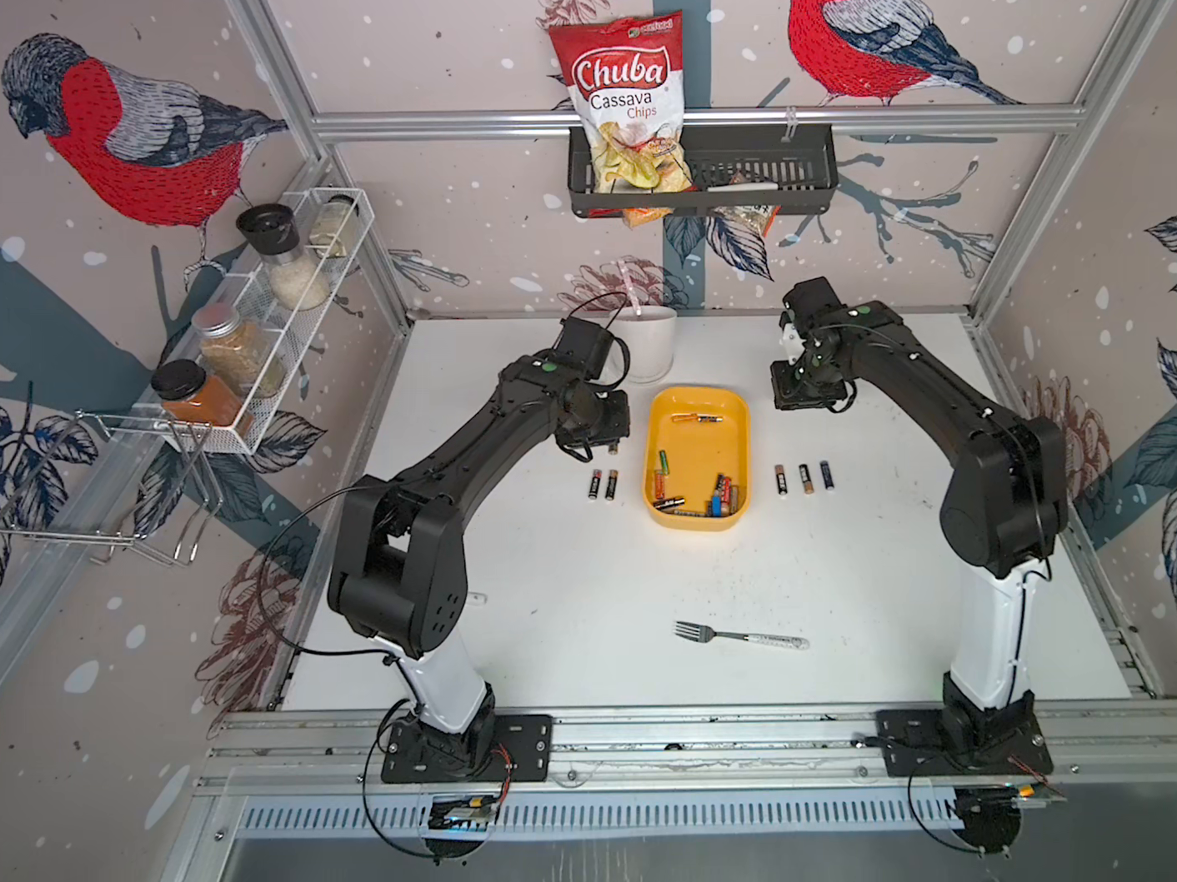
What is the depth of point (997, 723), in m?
0.635
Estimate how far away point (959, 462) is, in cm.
53.6
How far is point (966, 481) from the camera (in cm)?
53.4
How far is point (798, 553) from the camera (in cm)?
91.7
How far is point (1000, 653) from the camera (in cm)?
60.7
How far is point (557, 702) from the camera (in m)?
0.805
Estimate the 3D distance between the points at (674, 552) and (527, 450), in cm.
39.4
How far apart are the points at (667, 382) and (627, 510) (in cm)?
26.3
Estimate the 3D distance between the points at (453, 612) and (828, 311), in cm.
53.8
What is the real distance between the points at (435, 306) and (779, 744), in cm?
99.8
